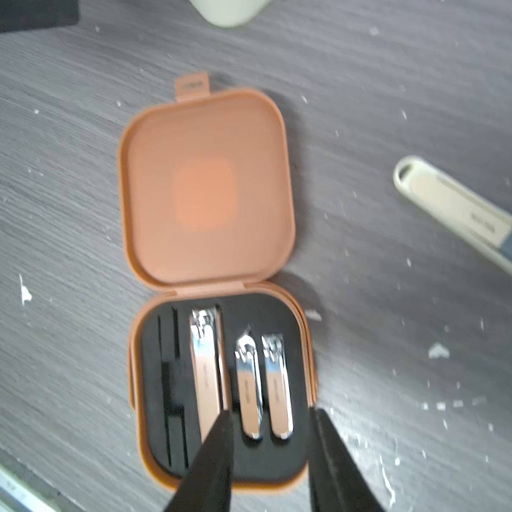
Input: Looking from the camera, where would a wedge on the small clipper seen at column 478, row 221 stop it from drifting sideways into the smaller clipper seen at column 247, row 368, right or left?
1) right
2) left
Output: 2
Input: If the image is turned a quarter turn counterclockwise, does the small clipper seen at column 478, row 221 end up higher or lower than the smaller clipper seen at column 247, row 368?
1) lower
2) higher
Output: 2
